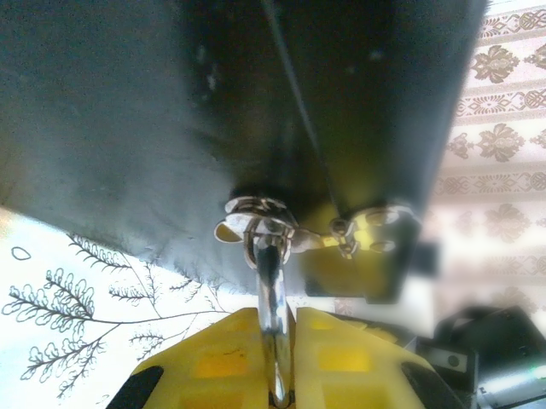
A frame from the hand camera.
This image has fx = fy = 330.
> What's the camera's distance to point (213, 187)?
Somewhere near 65 millimeters.
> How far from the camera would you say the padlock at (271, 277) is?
About 62 millimeters.
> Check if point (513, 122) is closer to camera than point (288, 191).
No.
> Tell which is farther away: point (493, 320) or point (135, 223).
Point (493, 320) is deeper.
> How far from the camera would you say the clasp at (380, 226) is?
I'd say 71 millimeters.
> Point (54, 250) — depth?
About 85 millimeters.
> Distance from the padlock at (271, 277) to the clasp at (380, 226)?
Roughly 26 millimeters.
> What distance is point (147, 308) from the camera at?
It's about 118 millimeters away.
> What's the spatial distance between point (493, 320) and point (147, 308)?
Just about 243 millimeters.
